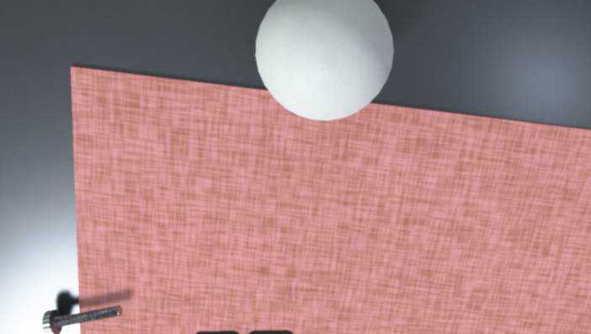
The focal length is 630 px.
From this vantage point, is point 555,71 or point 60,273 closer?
point 555,71

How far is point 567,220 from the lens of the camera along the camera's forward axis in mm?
315

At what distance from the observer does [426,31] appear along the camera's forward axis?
0.28 meters

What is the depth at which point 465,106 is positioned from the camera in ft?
0.97

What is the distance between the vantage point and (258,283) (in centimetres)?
33.8

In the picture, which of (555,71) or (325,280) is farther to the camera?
(325,280)

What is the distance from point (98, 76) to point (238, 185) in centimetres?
8.4

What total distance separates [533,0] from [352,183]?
0.391 ft

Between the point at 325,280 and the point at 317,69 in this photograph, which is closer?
the point at 317,69

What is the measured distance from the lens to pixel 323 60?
0.23 meters

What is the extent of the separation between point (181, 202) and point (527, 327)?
201 millimetres

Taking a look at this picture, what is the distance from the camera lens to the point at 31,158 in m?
0.32

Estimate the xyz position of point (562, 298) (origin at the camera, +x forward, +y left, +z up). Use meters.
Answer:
(0.333, -0.145, -0.071)

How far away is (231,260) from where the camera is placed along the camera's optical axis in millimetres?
334

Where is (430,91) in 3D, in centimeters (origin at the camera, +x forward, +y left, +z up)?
(29.5, -6.4, 3.6)

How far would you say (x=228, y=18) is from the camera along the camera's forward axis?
0.29 meters

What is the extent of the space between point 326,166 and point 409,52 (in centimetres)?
6.8
